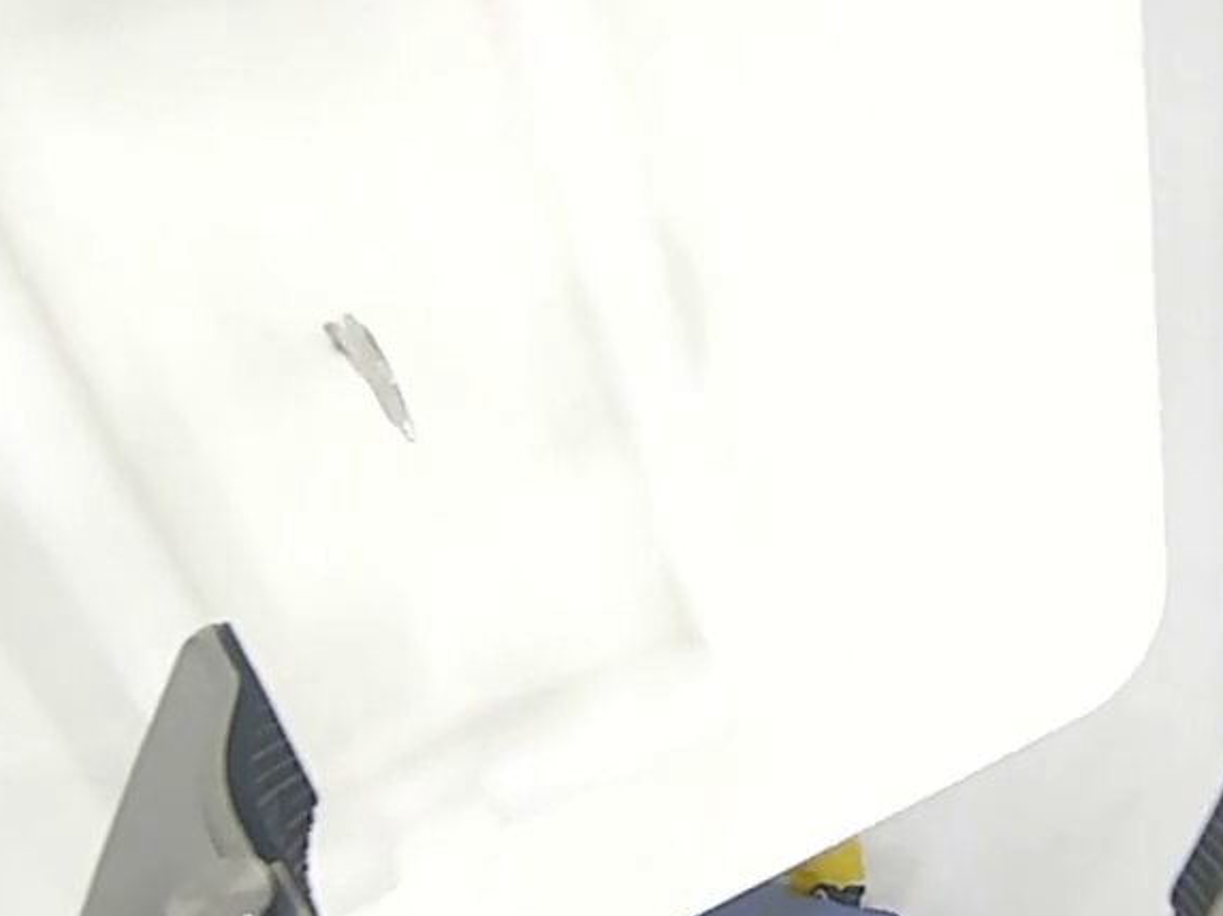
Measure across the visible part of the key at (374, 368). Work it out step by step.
Physical size ≈ 3.4 cm
Edge pixels: (336, 319), (414, 421)
Apparent size = √((414 − 336)² + (421 − 319)²) = 128 px
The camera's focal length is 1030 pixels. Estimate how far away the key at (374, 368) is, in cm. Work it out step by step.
Distance = focal length × physical size ÷ apparent size = 1030 × 3.4 ÷ 128 = 27.4 cm
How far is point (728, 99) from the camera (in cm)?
30.3
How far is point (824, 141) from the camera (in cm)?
32.1
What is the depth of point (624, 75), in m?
0.287
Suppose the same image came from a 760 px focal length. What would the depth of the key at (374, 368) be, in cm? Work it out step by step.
Distance = focal length × physical size ÷ apparent size = 760 × 3.4 ÷ 128 = 20.2 cm
